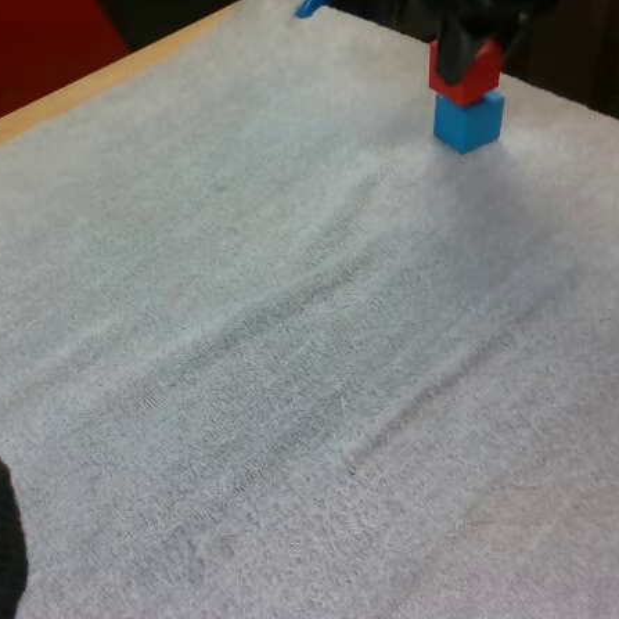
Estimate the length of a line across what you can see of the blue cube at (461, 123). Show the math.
Real size: about 5.3 cm
Endpoints: (436, 126), (502, 119)
Size in pixels = sqrt((502 - 436)^2 + (126 - 119)^2) = 66 px
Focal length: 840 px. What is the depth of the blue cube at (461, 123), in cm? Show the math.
Distance from the camera = focal length * real size / size in pixels = 840 * 5.3 / 66 = 67.5 cm
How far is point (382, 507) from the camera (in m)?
0.467
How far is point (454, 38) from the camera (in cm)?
58.4
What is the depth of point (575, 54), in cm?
164.1
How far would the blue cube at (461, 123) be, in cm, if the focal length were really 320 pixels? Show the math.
Distance from the camera = focal length * real size / size in pixels = 320 * 5.3 / 66 = 25.7 cm
